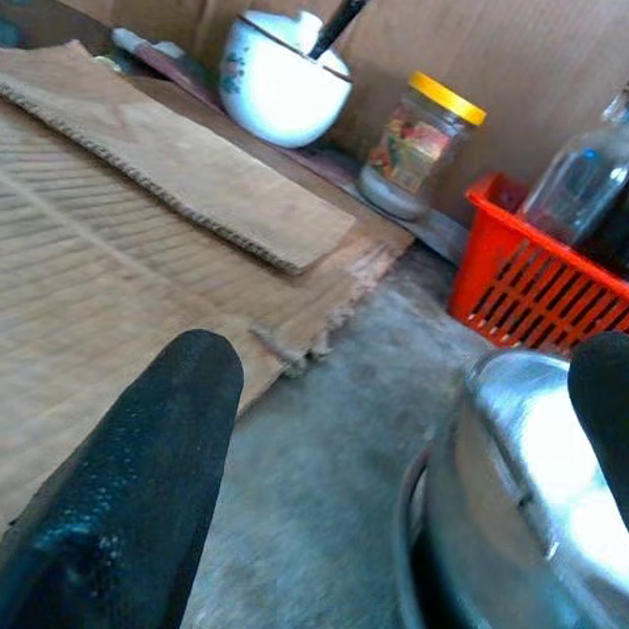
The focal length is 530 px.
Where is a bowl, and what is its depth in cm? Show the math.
Position in the image: (286, 97)
Opposite edges: (221, 77), (350, 84)
Apparent size = √((350 − 221)² + (84 − 77)²) = 129 px
True size ≈ 11.7 cm
Distance from the camera = focal length × true size ÷ apparent size = 530 × 11.7 ÷ 129 = 48.1 cm
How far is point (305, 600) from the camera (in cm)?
14.1
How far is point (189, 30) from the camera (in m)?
0.594
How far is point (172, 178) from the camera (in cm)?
30.1
